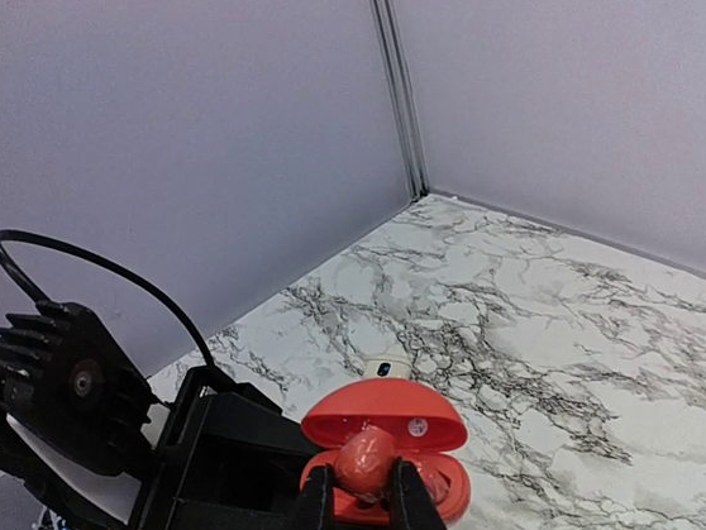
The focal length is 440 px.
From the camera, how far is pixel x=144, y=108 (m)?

Pixel x=144, y=108 sits about 0.534 m away.

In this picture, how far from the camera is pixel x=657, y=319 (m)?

Close to 0.448 m.

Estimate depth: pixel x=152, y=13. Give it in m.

That's 0.493 m.

